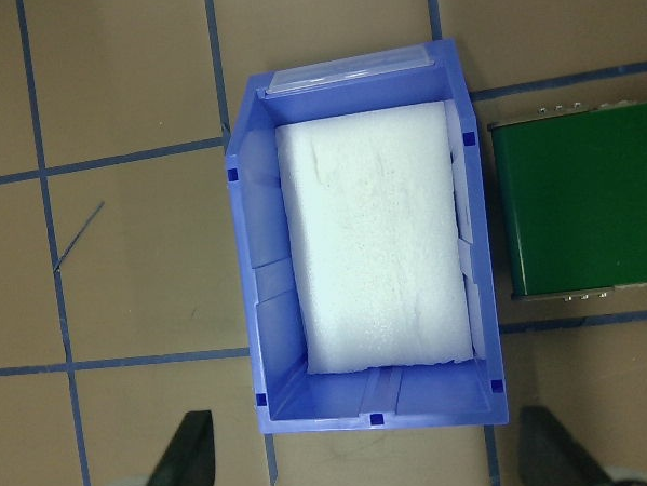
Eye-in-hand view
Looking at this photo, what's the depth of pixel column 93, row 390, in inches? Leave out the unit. 24
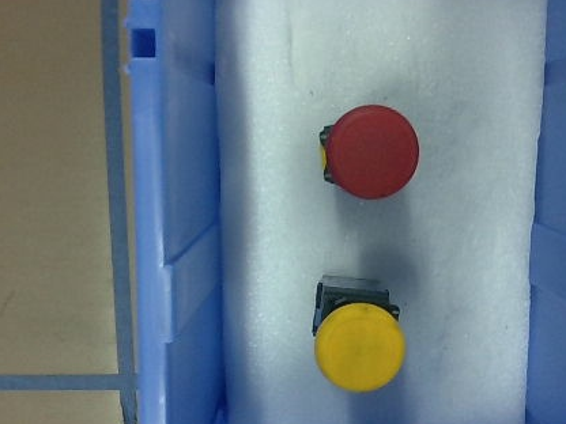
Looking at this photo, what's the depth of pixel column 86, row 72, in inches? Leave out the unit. 14
